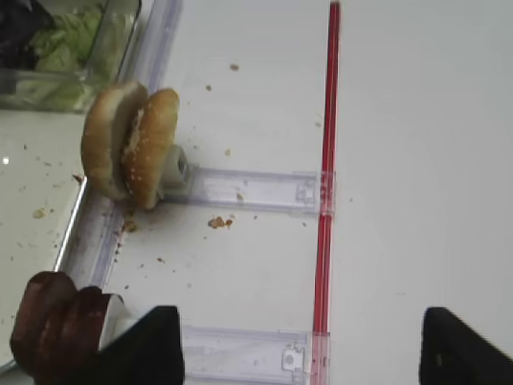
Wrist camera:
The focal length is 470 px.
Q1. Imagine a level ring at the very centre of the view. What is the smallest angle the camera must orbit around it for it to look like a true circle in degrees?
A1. 31 deg.

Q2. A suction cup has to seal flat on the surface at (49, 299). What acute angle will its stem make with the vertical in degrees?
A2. 60 deg.

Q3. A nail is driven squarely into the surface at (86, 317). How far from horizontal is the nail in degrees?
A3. 75 deg.

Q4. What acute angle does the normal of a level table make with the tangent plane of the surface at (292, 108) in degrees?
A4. 90 deg.

